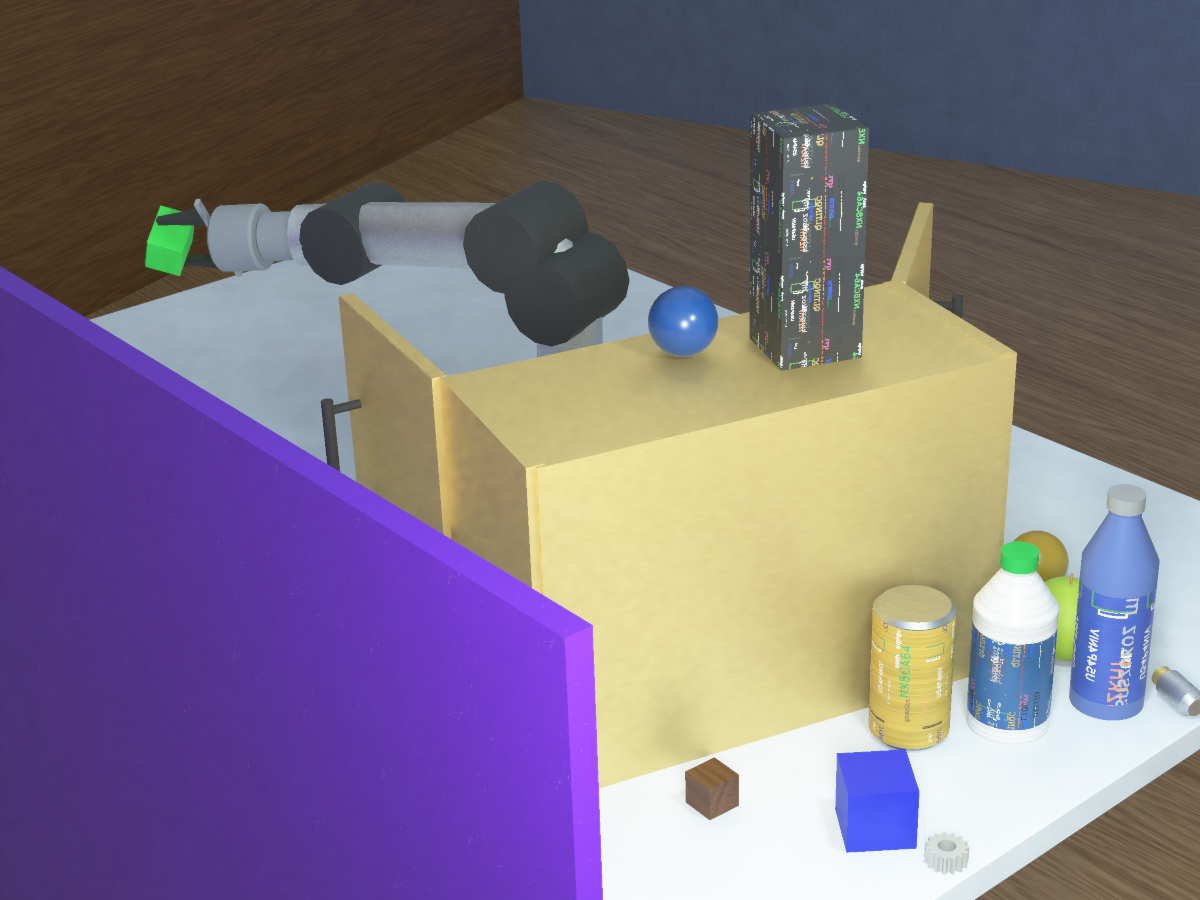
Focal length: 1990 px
From the lens, the bottle seen at <1115, 611> is about 5.3 ft away.
From the lens, the block seen at <168, 245> is about 7.4 ft away.
From the lens, the spot at pixel <746, 338> is about 5.4 ft away.
From the lens, the gear seen at <946, 853> is about 4.9 ft away.
From the lens, the can seen at <911, 667> is about 5.2 ft away.
From the lens, the spot at pixel <630, 632> is about 5.0 ft away.
